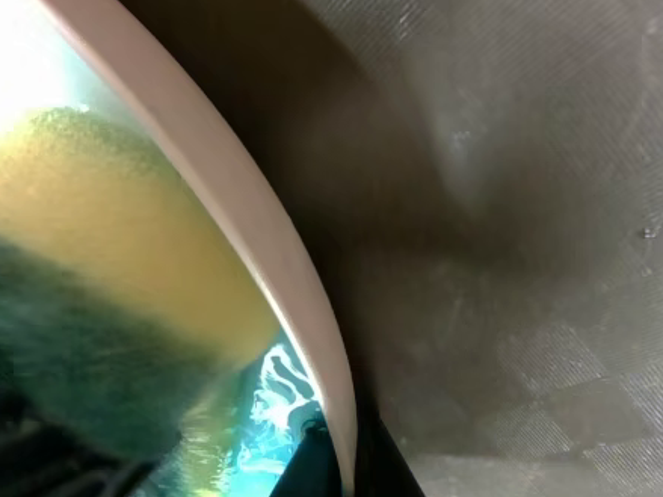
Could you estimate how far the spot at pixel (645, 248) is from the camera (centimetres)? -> 5.5 cm
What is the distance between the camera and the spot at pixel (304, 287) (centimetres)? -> 7.5 cm
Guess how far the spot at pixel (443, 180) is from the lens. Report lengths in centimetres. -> 6.2 cm
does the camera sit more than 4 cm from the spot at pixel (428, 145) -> yes
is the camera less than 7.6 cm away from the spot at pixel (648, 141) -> yes
